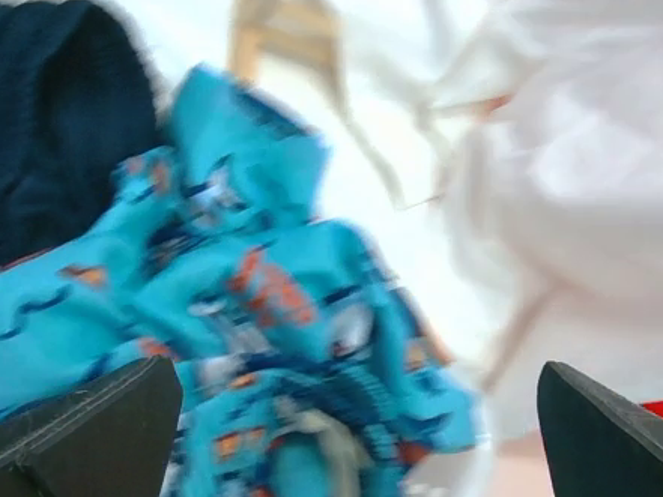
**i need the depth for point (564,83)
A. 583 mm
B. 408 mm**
B.

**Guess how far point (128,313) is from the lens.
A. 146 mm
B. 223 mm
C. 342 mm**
B.

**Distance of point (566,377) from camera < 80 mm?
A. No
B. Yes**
A.

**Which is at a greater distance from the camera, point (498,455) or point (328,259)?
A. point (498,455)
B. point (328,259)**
A.

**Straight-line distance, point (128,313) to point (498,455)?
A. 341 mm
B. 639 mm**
A.

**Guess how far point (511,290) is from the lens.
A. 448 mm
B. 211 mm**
A.

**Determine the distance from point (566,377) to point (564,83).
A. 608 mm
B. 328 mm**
B.

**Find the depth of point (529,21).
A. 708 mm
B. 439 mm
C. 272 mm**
B.

